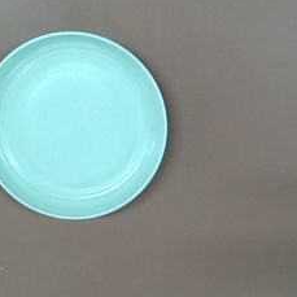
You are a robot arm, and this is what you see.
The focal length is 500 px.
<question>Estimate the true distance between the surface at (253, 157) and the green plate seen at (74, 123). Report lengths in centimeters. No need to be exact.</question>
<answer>20 cm</answer>
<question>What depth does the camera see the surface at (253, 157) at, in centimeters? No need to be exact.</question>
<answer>56 cm</answer>
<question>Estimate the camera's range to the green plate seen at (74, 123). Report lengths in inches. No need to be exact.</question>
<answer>22 in</answer>
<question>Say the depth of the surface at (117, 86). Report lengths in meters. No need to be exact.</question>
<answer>0.54 m</answer>
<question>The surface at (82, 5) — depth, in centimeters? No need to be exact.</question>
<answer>53 cm</answer>
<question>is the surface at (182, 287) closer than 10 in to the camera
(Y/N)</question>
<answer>N</answer>
